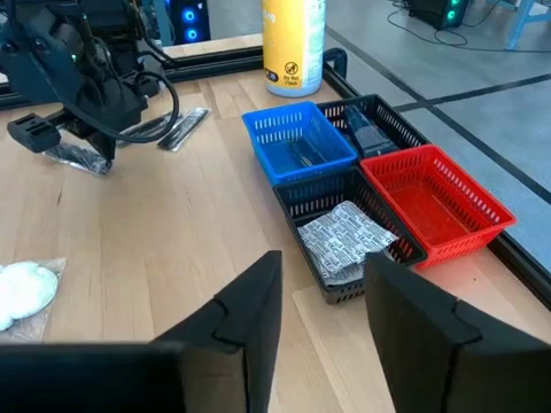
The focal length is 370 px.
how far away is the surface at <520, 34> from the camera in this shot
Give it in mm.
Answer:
3028 mm.
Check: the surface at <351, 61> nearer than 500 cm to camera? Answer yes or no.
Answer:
Yes.
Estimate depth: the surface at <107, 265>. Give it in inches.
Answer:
16.8 in.
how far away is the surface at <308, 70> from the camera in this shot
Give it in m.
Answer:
0.659 m.
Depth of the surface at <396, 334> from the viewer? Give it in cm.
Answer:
8.1 cm.
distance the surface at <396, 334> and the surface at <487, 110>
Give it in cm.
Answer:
253.2 cm.
